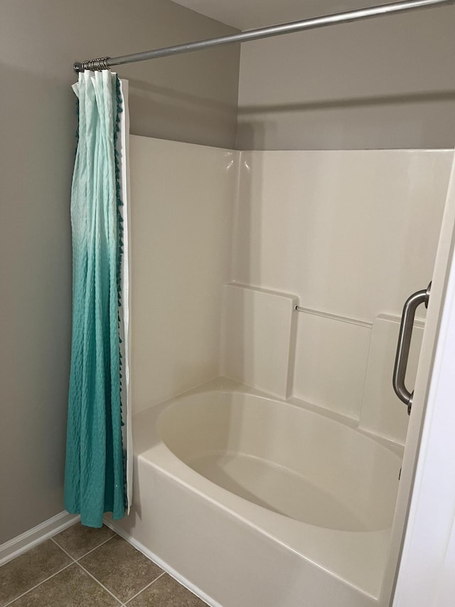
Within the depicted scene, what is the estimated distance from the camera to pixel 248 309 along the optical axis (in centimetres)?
255

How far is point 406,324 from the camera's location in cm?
139

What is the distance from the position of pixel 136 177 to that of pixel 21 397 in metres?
0.99

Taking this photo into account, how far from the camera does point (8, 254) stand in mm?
1757

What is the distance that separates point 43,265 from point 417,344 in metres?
1.52

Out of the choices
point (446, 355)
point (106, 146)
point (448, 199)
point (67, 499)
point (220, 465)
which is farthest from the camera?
point (220, 465)

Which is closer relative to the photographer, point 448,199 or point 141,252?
point 448,199

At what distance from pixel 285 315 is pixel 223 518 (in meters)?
1.03

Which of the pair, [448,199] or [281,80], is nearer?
[448,199]

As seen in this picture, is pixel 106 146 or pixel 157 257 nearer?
pixel 106 146

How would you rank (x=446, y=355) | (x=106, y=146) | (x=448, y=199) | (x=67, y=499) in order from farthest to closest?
1. (x=67, y=499)
2. (x=106, y=146)
3. (x=448, y=199)
4. (x=446, y=355)

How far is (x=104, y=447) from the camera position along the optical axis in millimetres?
1881

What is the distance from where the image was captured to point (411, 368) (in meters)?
2.04

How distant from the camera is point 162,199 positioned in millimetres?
2166

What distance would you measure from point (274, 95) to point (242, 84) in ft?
0.71

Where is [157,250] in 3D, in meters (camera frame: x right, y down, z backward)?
(-0.31, -0.24, -2.21)

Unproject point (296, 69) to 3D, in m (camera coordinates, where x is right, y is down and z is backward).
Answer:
(0.32, -1.09, -2.30)

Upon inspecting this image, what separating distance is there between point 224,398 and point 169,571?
2.82 feet

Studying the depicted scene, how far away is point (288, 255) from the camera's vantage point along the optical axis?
240 centimetres

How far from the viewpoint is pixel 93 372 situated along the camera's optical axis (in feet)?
6.11

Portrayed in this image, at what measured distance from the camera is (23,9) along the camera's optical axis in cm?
162

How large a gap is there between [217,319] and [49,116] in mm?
1297

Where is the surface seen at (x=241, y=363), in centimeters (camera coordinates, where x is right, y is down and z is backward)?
(7, 32, -265)
